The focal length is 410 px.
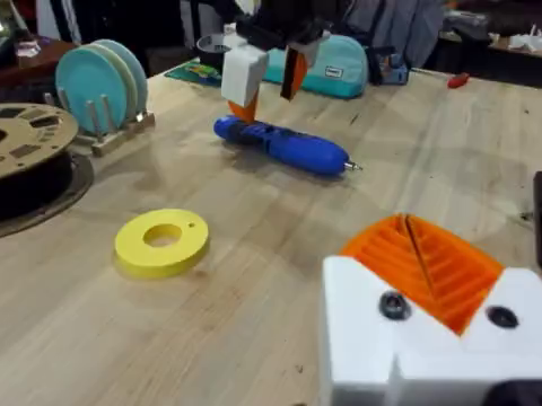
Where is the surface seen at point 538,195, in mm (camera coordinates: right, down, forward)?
(326, -9, 478)

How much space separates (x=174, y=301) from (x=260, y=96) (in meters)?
0.490

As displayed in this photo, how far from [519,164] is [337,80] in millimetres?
338

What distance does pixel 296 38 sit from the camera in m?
0.461

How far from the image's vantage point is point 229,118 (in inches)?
23.33

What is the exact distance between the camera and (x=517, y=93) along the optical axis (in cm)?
79.2

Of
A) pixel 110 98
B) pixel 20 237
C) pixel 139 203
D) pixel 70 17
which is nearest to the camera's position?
pixel 20 237

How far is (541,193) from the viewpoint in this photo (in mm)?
481

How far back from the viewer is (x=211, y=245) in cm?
42.5

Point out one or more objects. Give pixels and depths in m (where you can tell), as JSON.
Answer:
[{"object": "yellow ring", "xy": [162, 239]}, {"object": "blue screwdriver", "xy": [286, 142], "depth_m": 0.531}]

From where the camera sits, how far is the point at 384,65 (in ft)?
2.700

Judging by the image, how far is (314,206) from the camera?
47.9 cm

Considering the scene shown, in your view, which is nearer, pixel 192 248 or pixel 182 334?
pixel 182 334

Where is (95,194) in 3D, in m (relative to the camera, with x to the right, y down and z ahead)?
(-0.205, -0.010, 0.501)

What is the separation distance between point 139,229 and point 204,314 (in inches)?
4.81

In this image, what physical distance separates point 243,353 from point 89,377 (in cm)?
11.1

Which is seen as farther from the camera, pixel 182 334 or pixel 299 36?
pixel 299 36

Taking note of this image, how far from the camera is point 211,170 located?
54.4cm
